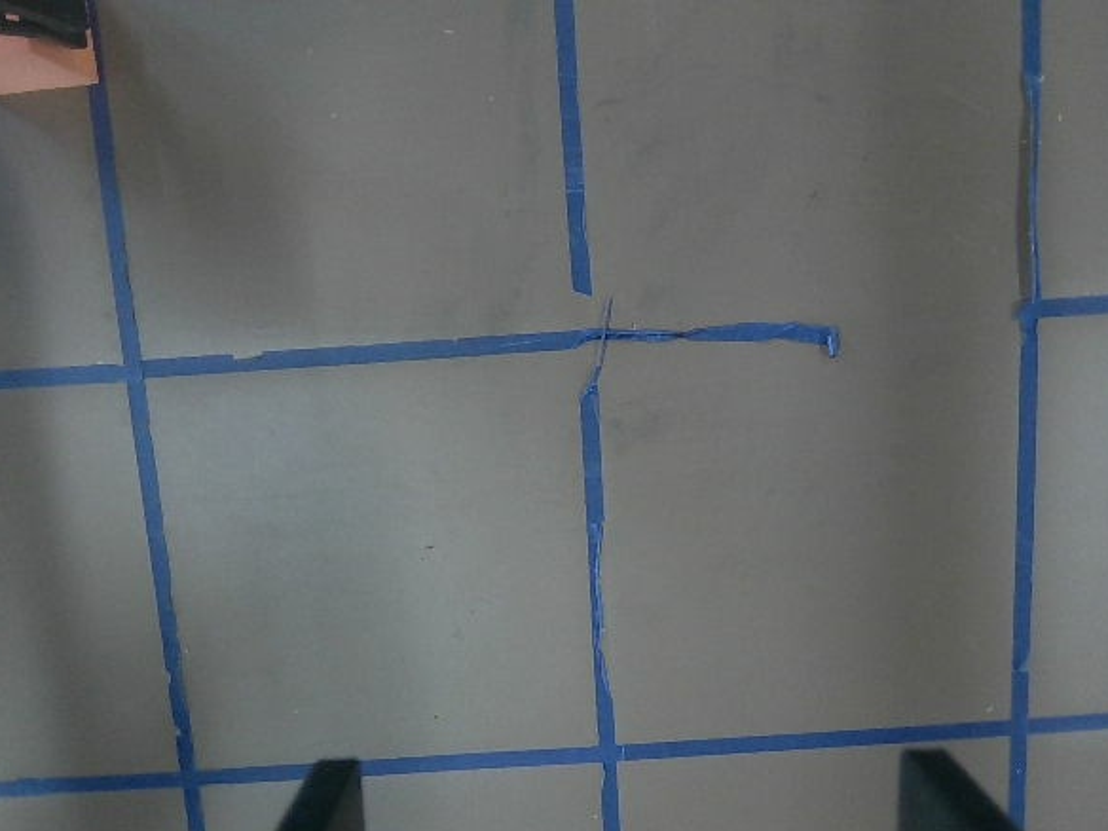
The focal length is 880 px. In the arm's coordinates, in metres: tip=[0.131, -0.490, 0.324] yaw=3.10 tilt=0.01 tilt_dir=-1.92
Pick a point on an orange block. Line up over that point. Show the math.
Orange block: at (0, 65)
Where the gripper would land: (584, 507)
Offset right in the image ≈ -0.270 m
Offset up in the image ≈ 0.224 m
Image right, in the arm's axes = (cos(yaw), sin(yaw)) = (cos(3.10), sin(3.10)) = (-0.999, 0.042)
Image up, in the arm's axes = (-sin(yaw), cos(yaw)) = (-0.042, -0.999)
Move = offset right × image right + offset up × image up = -0.270 × (-0.999, 0.042) + 0.224 × (-0.042, -0.999) = (0.260, -0.235) m
Goal = tip + move = (0.131, -0.490) + (0.260, -0.235) = (0.391, -0.725) m
Length of the move = √(0.260² + (-0.235)²) = 0.350 m
Already lined up (within 0.02 m)? 0.350 ≥ 0.02, so no
